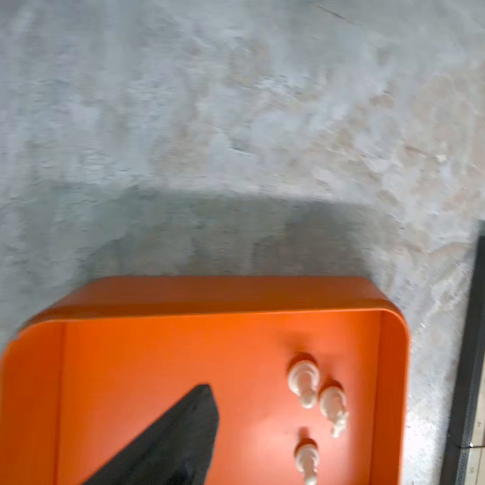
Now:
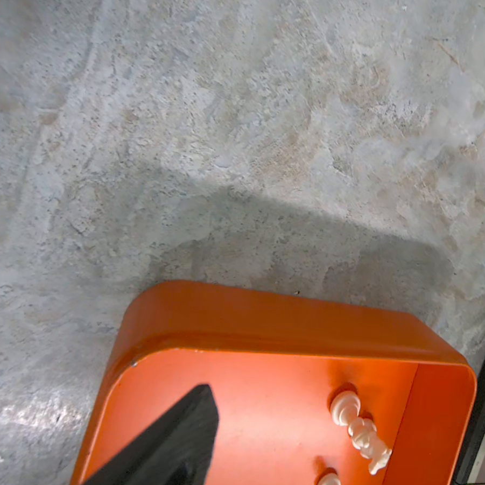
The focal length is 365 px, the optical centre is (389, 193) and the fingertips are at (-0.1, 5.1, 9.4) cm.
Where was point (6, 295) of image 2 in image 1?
out of view
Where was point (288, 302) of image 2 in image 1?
[209, 280]
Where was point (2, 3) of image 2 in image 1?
out of view
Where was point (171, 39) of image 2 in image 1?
[50, 73]
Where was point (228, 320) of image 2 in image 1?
[120, 297]
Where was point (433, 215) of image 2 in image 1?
[358, 173]
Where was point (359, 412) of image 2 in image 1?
[321, 380]
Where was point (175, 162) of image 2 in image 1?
[80, 176]
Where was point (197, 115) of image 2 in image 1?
[89, 131]
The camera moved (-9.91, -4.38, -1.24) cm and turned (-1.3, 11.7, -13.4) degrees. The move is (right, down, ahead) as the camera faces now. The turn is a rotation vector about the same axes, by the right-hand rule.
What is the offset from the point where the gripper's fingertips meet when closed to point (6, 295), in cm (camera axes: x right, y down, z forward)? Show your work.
Match in image 1: out of view, so can't triangulate
Depth by eye ≈ 15.2 cm
Right of the camera ≈ -16.0 cm
Down from the camera ≈ 3.9 cm
Offset = (right, down, depth) - fingertips = (-16.0, 3.9, 15.2) - (-0.1, 5.1, 9.4) = (-15.9, -1.2, 5.8) cm
Between the fingers? no
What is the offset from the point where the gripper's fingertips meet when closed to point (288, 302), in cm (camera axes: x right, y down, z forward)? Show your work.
Match in image 1: (209, 280)
Lens distortion: small
Without the rotation = (209, 280) rotated by (1.3, -11.7, 13.4) degrees = (88, 224)
Shift in x = 88 - 288 = -200 px
Pixels from centre = 88 - 389 = -301 px
Depth = (focal length · move right - pixels from centre · move ahead) / shift = (365 · (-9.91) - (-301) · (-1.24)) / (-200) = (-3617.15 - 373.24) / (-200) = -3990.39 / (-200) = 20.0 cm
Right of the camera ≈ -5.5 cm
Down from the camera ≈ 5.5 cm
Offset = (right, down, depth) - fingertips = (-5.5, 5.5, 20.0) - (-0.1, 5.1, 9.4) = (-5.4, 0.4, 10.6) cm
Between the fingers? no
